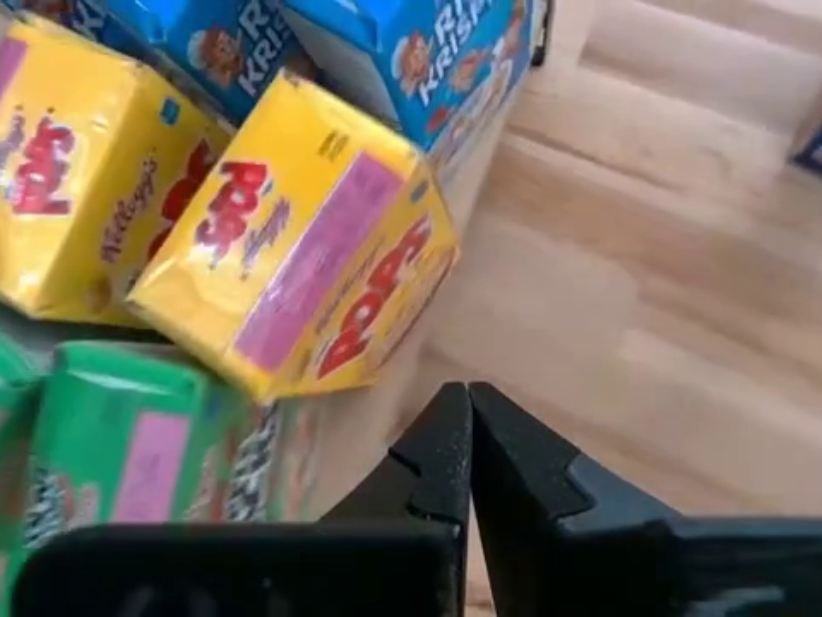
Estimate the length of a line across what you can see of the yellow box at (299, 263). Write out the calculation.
Actual span ≈ 6.9 cm
Opposite edges: (224, 374), (391, 131)
Apparent span = √((391 − 224)² + (374 − 131)²) = 295 px
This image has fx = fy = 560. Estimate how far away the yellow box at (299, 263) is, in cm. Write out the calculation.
Distance from the camera = focal length × actual span ÷ apparent span = 560 × 6.9 ÷ 295 = 13.1 cm
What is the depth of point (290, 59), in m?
0.19
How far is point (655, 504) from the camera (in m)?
0.06
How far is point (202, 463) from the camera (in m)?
0.14
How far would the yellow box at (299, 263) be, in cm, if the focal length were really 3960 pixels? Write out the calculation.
Distance from the camera = focal length × actual span ÷ apparent span = 3960 × 6.9 ÷ 295 = 92.6 cm
